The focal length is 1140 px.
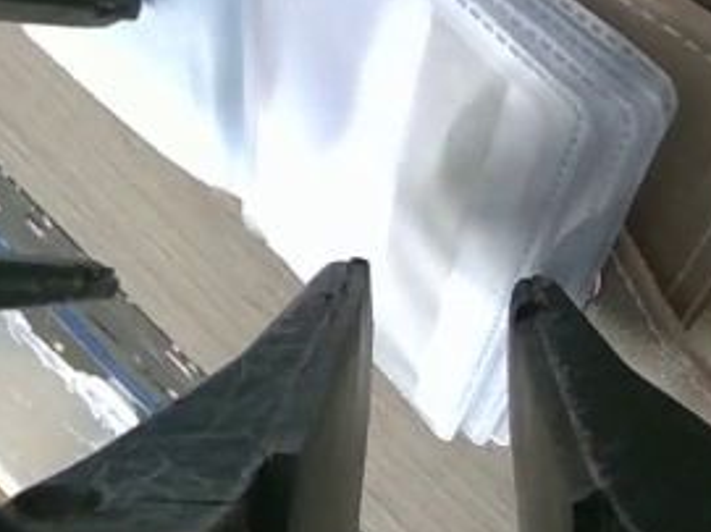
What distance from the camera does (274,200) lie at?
0.195 m

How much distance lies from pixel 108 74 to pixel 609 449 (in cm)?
15.2

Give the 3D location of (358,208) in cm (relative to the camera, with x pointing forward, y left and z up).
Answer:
(17.2, -0.1, 0.9)

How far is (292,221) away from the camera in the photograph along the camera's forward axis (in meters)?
0.194

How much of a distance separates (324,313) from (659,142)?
42mm

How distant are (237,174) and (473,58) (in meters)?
0.081

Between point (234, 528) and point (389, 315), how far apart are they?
11.6 cm

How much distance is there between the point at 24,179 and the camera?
0.339 m

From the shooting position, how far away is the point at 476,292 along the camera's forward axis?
15.7 cm

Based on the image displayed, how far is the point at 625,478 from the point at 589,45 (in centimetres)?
5.6

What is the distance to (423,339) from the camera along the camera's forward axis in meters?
0.178

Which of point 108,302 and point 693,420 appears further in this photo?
point 108,302

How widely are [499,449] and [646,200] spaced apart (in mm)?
99

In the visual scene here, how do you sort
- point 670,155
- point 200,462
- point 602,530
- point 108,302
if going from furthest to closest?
point 108,302, point 670,155, point 200,462, point 602,530

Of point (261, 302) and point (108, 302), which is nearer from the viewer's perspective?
point (261, 302)

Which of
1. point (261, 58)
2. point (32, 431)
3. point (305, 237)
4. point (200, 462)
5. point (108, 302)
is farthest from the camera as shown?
point (32, 431)

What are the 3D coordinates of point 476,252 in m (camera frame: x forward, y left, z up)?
(0.151, -0.016, 0.002)

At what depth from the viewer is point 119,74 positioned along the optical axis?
210 millimetres

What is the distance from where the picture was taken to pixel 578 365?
0.348 feet

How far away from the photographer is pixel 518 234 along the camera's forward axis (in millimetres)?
142

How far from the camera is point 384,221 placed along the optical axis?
16.8cm

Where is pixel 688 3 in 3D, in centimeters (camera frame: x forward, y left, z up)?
(11.4, -3.5, 2.7)

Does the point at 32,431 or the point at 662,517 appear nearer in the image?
the point at 662,517
